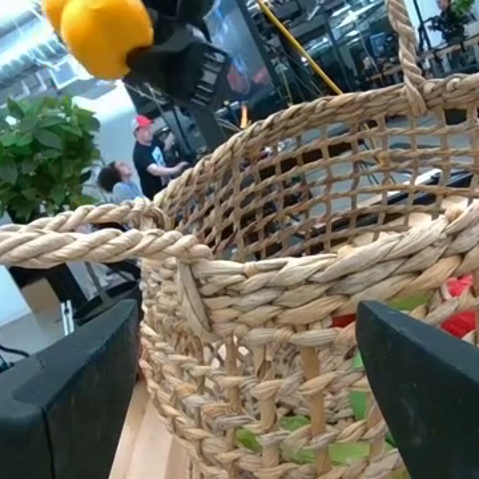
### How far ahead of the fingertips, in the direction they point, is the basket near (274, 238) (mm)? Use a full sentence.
Measured along the approach axis, the fingertips are short of the basket near (274, 238) by 306 millimeters.

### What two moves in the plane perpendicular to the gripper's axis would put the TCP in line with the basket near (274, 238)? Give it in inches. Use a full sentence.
The in-plane displacement from the gripper axis to the basket near (274, 238) amounts to 1.9 inches right and 3.6 inches down.

